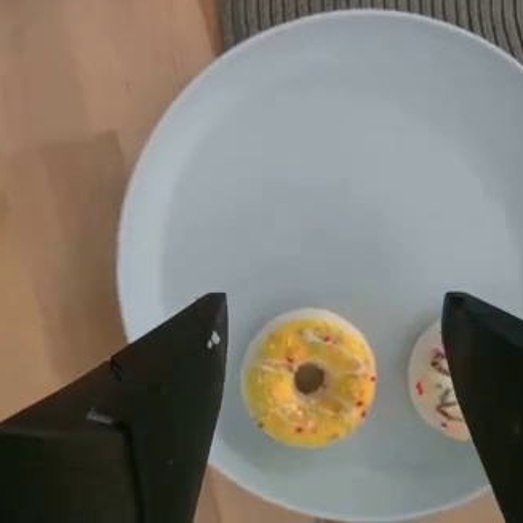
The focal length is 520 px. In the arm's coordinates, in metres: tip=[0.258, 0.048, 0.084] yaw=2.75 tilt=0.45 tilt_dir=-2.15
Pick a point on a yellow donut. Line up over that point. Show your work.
Yellow donut: pixel (309, 379)
Going straight down, the gripper lands at: (303, 304)
Error right in the picture: about 0.002 m
Error up in the picture: about -0.029 m
Picture right, in the arm's axes = (cos(yaw), sin(yaw)) = (cos(2.75), sin(2.75)) = (-0.924, 0.382)
Picture up, in the arm's axes = (-sin(yaw), cos(yaw)) = (-0.382, -0.924)
Move = error right * picture right + error up * picture up = 0.002 * (-0.924, 0.382) + (-0.029) * (-0.382, -0.924) = (0.009, 0.028) m
Target = tip + move = (0.258, 0.048) + (0.009, 0.028) = (0.267, 0.076) m
Distance to move = sqrt(0.009^2 + 0.028^2) = 0.029 m
Lined up already (within 0.02 m)? 0.029 >= 0.02, so no
